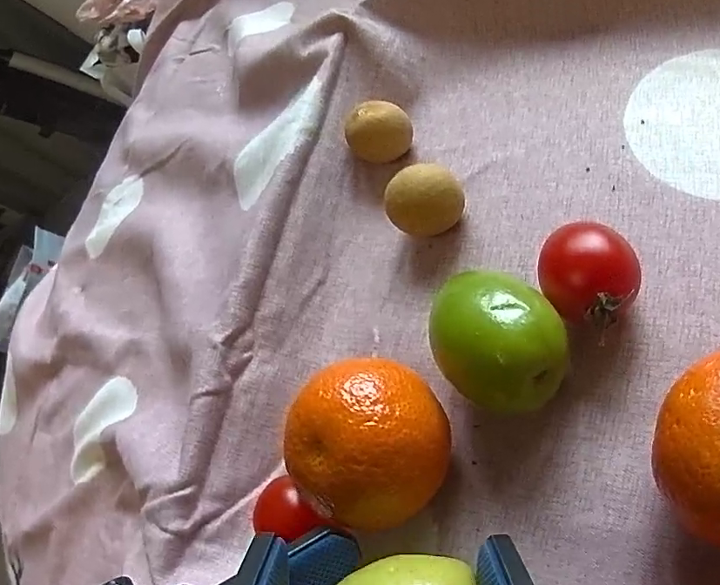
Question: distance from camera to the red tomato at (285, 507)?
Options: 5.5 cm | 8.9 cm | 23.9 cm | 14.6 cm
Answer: 14.6 cm

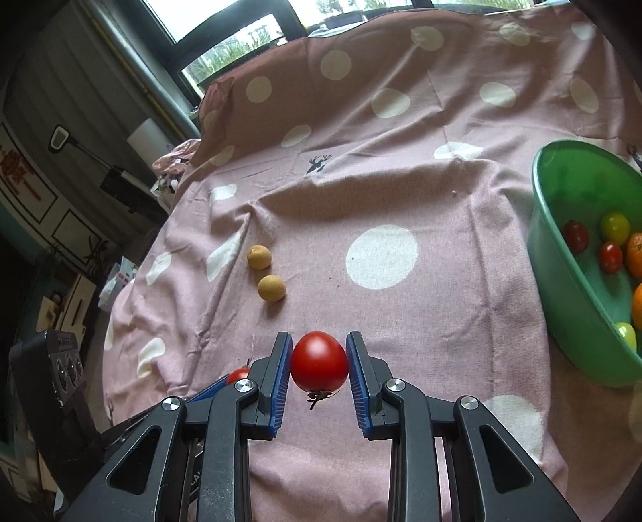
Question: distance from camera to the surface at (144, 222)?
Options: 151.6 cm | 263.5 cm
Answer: 151.6 cm

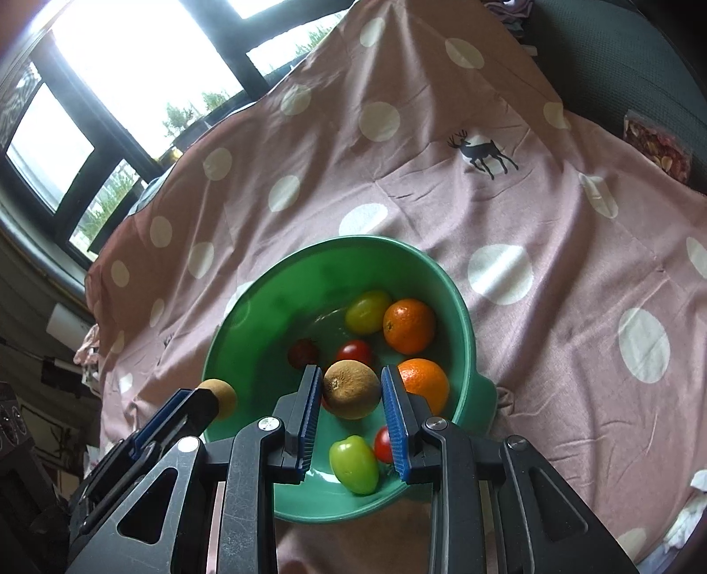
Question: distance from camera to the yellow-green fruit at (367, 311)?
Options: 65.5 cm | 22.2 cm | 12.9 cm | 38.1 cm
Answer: 22.2 cm

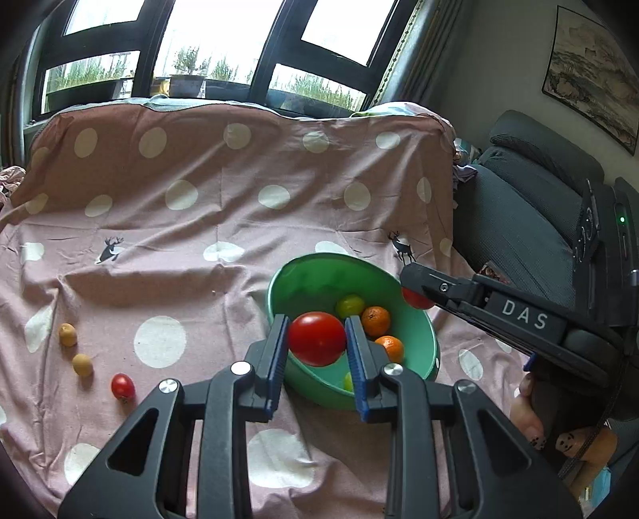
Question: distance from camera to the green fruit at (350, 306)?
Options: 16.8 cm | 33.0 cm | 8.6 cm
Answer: 33.0 cm

